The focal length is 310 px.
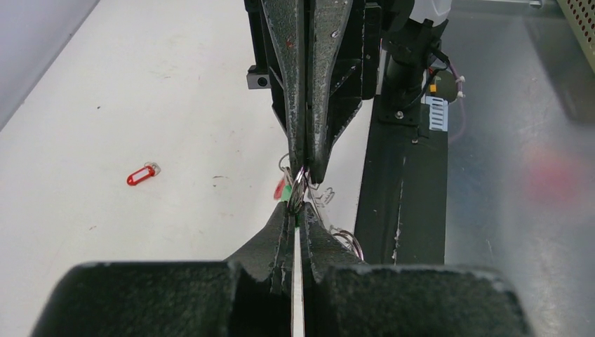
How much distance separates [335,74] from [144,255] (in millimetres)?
430

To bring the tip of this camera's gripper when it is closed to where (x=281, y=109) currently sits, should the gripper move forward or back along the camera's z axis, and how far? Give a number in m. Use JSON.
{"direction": "forward", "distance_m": 0.022}

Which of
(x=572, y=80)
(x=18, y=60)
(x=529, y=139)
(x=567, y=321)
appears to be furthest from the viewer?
(x=18, y=60)

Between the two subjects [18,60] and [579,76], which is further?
[18,60]

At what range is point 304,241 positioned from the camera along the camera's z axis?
0.09 m

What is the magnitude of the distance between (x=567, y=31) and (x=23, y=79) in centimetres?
109.1

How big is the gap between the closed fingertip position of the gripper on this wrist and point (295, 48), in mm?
74

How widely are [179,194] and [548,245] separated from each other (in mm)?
556

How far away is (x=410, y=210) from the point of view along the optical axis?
457 mm

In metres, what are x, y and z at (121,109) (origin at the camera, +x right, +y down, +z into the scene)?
(-0.348, -0.120, 0.581)

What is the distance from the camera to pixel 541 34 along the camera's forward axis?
588 millimetres

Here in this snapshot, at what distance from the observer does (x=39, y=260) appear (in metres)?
0.46

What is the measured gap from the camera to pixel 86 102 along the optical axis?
594 millimetres

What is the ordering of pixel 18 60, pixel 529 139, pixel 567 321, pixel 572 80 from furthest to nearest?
pixel 18 60 > pixel 572 80 > pixel 529 139 > pixel 567 321

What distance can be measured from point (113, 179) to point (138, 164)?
0.05 metres

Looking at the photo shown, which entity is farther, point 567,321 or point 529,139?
point 529,139

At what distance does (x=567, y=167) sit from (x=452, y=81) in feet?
0.74

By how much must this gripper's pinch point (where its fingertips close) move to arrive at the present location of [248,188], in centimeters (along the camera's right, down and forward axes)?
(-8.5, 0.9, 34.2)

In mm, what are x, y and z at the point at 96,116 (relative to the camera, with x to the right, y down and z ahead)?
(-394, -107, 578)

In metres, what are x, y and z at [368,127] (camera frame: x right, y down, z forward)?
(0.115, -0.076, 0.523)

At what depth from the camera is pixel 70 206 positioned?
50.0 centimetres

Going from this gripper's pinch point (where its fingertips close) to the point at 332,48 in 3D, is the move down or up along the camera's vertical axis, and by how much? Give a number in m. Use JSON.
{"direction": "up", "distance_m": 0.070}

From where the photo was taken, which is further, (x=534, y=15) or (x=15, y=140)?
(x=534, y=15)

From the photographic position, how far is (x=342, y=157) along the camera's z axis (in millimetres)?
502

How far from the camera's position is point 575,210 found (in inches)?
17.33

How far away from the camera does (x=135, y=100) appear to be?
589mm

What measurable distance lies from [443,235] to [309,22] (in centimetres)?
40.0
